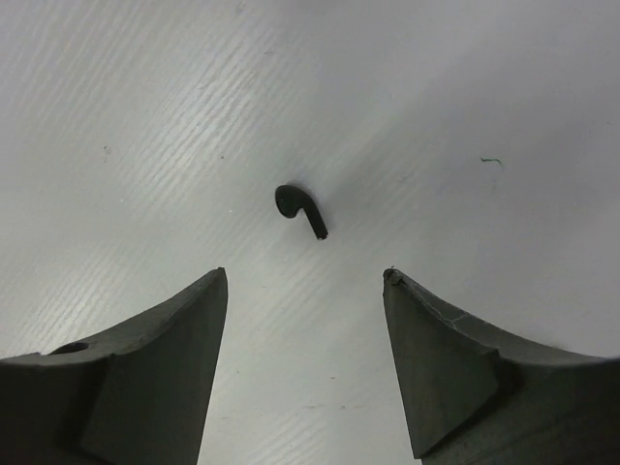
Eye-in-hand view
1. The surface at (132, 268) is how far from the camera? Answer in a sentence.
The camera is 199 millimetres from the surface at (132, 268).
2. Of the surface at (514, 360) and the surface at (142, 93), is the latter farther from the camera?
Yes
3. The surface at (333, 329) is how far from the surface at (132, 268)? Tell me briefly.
Roughly 111 millimetres in a straight line.
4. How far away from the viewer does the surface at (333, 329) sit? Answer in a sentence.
It's roughly 198 millimetres from the lens.
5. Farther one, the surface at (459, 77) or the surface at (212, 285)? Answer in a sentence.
The surface at (459, 77) is farther.
